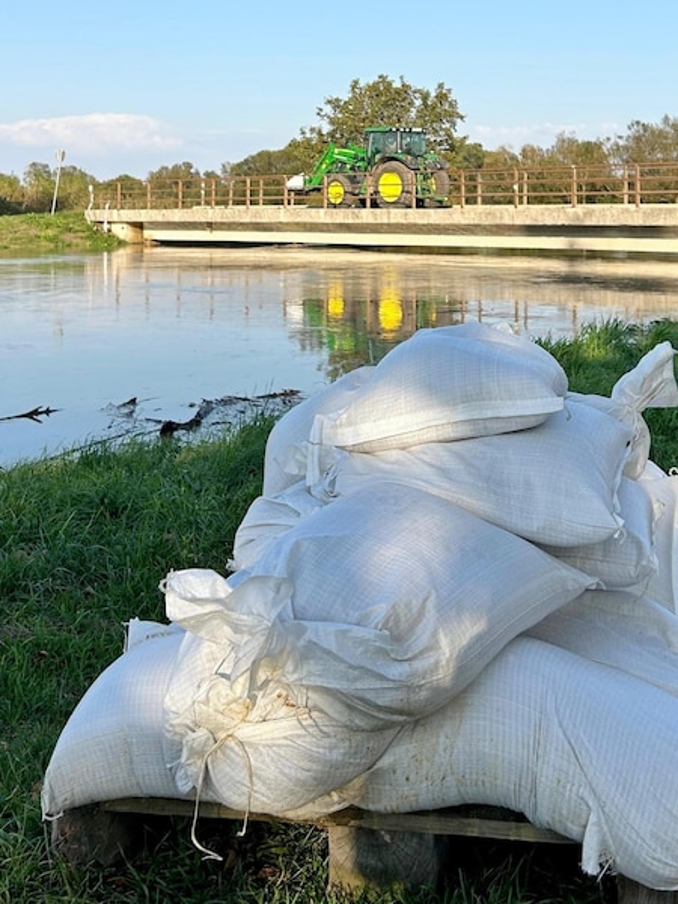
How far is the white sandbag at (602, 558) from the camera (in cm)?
207.4
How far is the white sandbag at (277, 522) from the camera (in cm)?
247.5
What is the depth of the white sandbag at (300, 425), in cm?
297.1
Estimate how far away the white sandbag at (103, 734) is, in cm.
174.2
